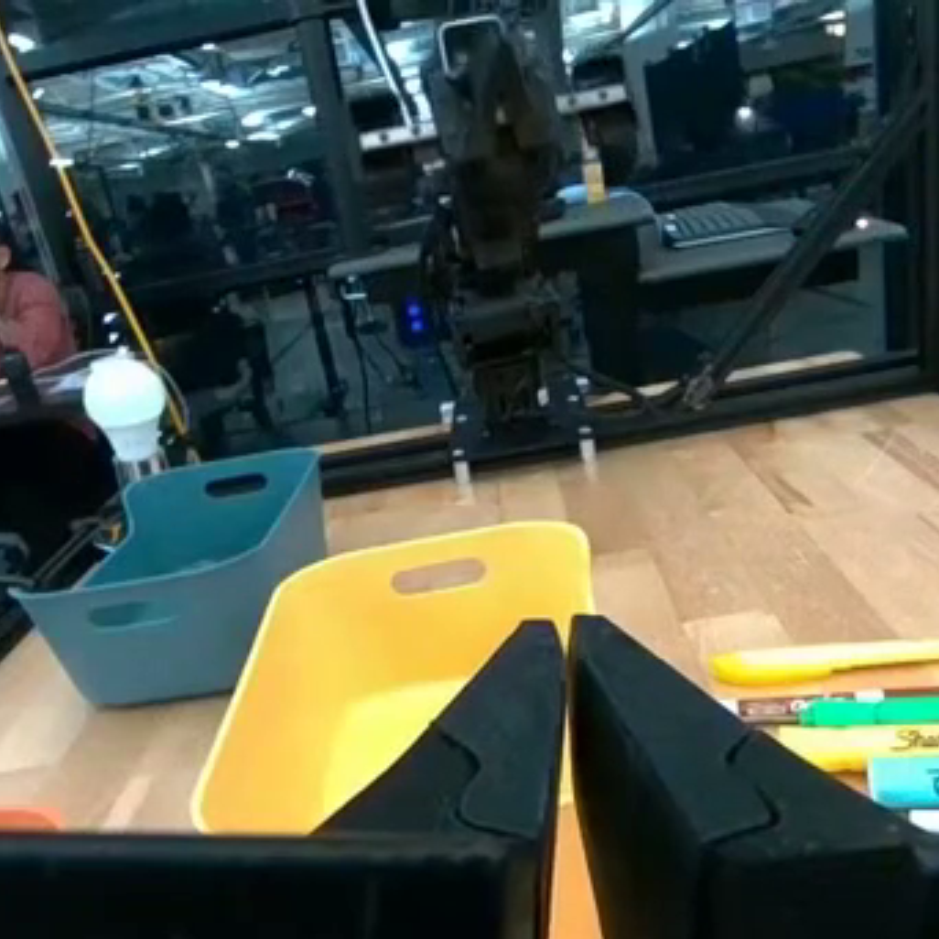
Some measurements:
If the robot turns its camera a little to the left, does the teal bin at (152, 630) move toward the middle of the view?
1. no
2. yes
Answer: 2
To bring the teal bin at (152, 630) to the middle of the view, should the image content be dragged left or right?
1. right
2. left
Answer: 1
